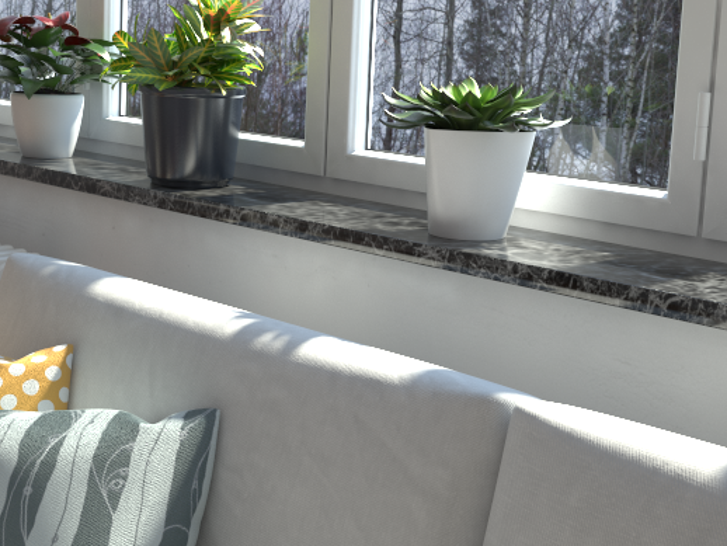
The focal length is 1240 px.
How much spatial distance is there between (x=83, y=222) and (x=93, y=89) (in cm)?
44

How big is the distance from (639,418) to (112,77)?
1488mm

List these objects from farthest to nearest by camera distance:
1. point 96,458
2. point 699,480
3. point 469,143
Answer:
point 469,143
point 96,458
point 699,480

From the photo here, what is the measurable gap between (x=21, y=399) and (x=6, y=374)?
1.8 inches

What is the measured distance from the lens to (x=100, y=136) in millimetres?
2743

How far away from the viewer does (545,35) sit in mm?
1936

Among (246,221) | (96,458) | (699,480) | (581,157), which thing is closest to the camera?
(699,480)

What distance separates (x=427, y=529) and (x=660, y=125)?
0.76 meters

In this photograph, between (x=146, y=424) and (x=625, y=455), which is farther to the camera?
(x=146, y=424)

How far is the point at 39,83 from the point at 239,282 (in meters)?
0.69

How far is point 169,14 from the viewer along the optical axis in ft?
8.51

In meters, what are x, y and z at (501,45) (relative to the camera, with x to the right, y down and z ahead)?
(0.22, -0.37, 2.00)

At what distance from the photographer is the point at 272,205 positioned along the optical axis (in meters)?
2.09

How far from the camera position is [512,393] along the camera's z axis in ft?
4.60

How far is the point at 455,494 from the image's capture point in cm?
137

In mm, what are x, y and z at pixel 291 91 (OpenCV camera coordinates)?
(-137, -345, 2356)

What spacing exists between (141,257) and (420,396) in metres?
1.03

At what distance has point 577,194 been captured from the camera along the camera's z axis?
1.88m

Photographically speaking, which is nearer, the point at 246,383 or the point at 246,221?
the point at 246,383

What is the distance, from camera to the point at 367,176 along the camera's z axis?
7.17ft

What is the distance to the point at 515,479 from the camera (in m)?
1.31

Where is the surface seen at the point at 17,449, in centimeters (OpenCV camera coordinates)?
(-42, 21, 153)

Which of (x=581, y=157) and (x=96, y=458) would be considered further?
(x=581, y=157)
